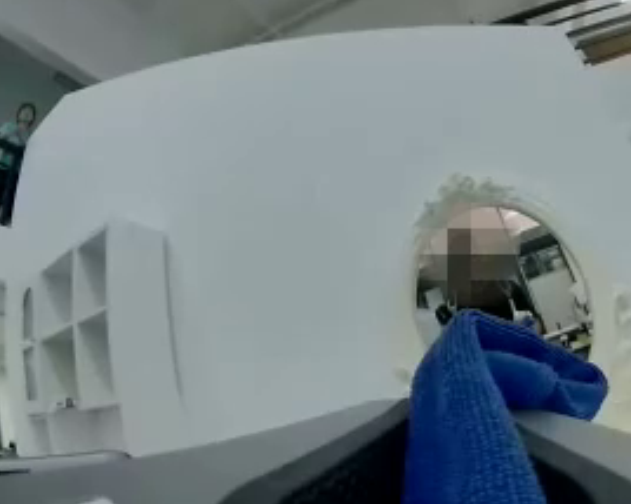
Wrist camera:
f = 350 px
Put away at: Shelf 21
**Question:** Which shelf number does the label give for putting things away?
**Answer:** Shelf 21

**Question:** i need the depth for the blue terry cloth at [479, 469]
Reply in plain English.
**Answer:** I'd say 6.0 cm.

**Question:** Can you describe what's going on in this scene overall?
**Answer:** A blue cloth is held up in front of a pale wall, close to an ornate oval mirror with a white frame. A white shelf unit with open compartments stands on the left, and the mirror reflects a person whose face is pixelated.

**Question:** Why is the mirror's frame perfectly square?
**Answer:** It isn't square; it's rounded.

**Question:** From the camera's viewpoint, is the surface at [184, 335] closer in than the surface at [408, 316]?
**Answer:** No.

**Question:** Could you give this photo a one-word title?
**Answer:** Mirror

**Question:** Estimate, in the real 3D scene, the distance from the surface at [344, 474] to the blue terry cloth at [479, 469]. Reply in plain English.
**Answer:** roughly 2.8 cm

